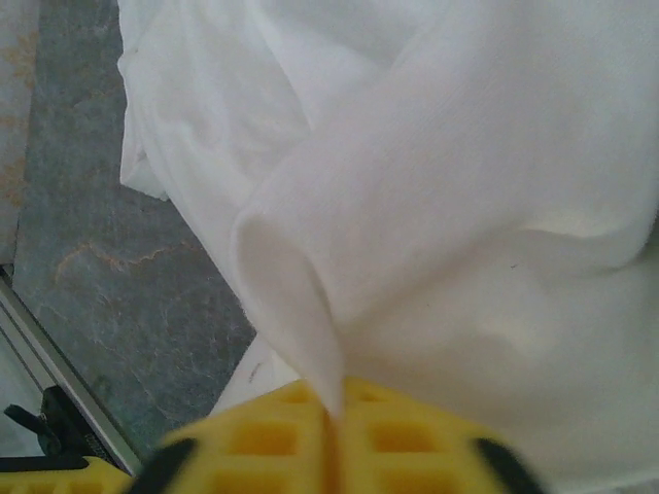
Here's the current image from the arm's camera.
Query: Ranking pixel column 51, row 90 and pixel column 353, row 422 by distance from the camera, which comes out farther?
Result: Pixel column 51, row 90
Query: what depth is pixel column 331, row 415 at
Result: 7.4 centimeters
Query: Nearer to camera: pixel column 72, row 117, or pixel column 351, row 384?
Result: Pixel column 351, row 384
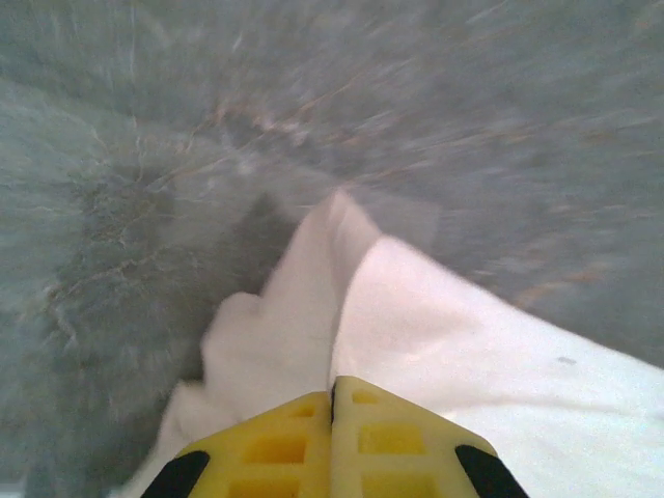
Query: Ranking pixel column 586, row 277 and pixel column 521, row 31 by distance from the camera, which comes out farther?
Result: Pixel column 586, row 277
Query: what depth is pixel column 376, row 317 at
Result: 19.1 centimeters
Query: Nearer to camera: pixel column 581, row 202, or pixel column 136, row 427?
Result: Pixel column 136, row 427
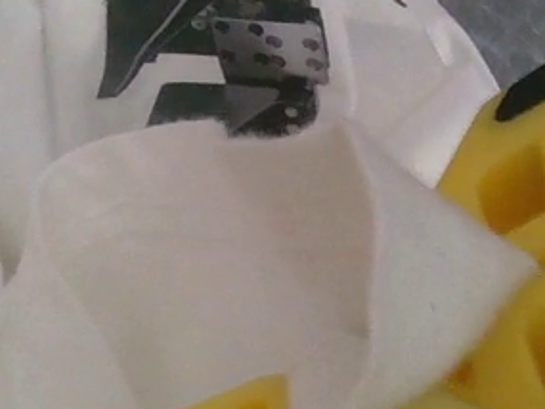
Query: Ranking pixel column 457, row 31 and pixel column 381, row 400 by distance from the camera, which comes out farther?
Result: Pixel column 457, row 31
Query: what depth is pixel column 239, row 4 at
Result: 18.8 centimeters
Query: Nearer to camera: pixel column 29, row 12, or pixel column 452, row 310?
Result: Pixel column 452, row 310
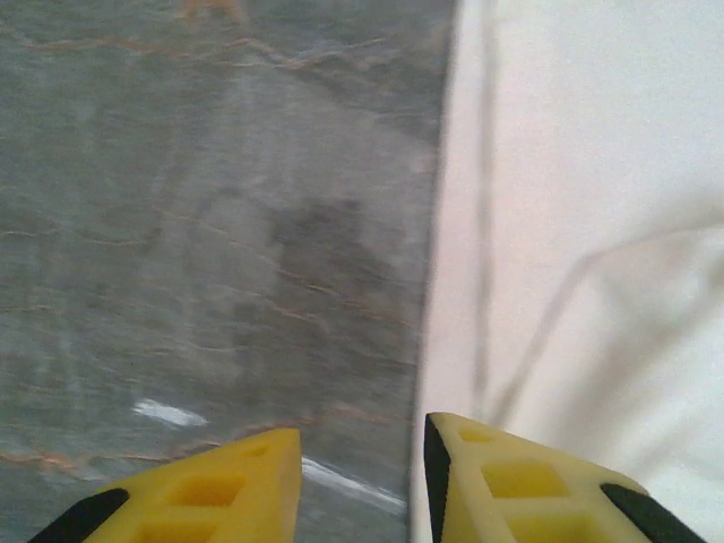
Query: what depth is pixel column 298, row 72 at
Result: 13.5 centimeters
